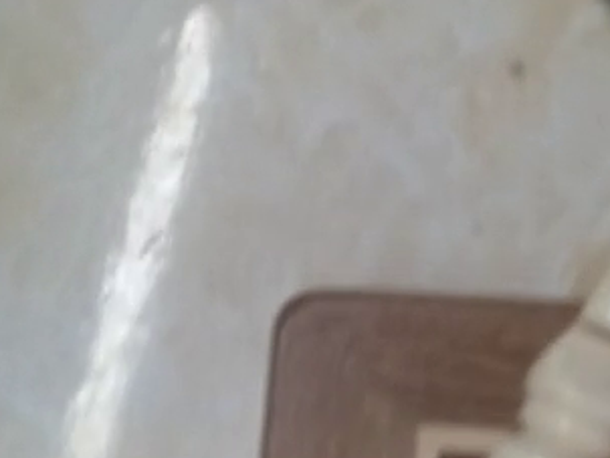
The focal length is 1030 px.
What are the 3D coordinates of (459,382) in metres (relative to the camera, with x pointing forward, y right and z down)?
(0.145, 0.022, 0.022)

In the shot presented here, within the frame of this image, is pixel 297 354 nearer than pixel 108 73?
Yes

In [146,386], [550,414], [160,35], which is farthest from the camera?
[160,35]

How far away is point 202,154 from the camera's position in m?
0.187

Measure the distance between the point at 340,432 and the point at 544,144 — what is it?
69 mm

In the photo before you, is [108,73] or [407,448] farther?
[108,73]

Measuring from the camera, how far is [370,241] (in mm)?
179

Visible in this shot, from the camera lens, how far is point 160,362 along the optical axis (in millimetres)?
175

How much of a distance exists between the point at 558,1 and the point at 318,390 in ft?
0.300

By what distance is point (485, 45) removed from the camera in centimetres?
18.8

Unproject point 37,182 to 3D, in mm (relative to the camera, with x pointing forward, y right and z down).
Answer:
(188, -49, -9)

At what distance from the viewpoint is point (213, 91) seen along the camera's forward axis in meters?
0.191

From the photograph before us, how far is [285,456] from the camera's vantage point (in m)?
0.144

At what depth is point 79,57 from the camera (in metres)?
0.196

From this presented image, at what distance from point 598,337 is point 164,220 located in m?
0.084

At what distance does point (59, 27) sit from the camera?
0.198 m

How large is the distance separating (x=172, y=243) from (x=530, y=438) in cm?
7.8

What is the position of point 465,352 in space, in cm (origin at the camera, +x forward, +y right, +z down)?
(14.6, 2.3, 1.8)

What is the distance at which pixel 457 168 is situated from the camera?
18.1cm

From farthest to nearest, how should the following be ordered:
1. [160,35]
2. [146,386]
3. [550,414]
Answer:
[160,35] > [146,386] > [550,414]

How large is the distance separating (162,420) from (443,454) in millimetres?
53

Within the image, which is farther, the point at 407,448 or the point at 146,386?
the point at 146,386
